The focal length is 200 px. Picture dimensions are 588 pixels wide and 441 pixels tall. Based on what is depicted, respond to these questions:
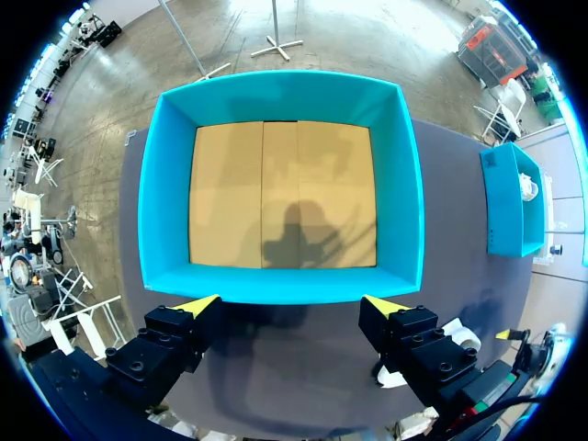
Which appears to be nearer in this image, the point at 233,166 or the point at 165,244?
the point at 165,244

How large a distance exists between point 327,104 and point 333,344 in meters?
0.460

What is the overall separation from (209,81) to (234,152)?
0.150 metres

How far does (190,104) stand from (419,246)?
1.344 feet

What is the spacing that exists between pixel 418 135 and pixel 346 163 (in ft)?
0.698

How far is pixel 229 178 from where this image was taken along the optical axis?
0.338m

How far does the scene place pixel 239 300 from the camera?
0.675 feet

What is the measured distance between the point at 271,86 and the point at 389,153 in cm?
21.3

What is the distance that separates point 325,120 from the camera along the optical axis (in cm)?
33.5

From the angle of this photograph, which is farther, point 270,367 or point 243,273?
point 270,367

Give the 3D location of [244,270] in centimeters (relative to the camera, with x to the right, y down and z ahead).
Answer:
(-8.1, 7.8, 32.0)

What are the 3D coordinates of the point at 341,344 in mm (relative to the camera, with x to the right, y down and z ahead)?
(103, 250, 344)

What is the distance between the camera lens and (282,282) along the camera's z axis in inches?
10.46

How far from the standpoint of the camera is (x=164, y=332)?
0.194 feet

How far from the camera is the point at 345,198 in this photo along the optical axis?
34.0 centimetres

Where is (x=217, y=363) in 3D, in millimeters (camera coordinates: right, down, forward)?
(-173, 320, 342)

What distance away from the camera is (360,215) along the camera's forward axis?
34.1 cm

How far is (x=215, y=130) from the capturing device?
1.100 ft

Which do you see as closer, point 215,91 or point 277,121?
point 215,91

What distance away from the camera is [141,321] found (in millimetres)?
342

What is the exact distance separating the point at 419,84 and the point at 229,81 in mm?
1802
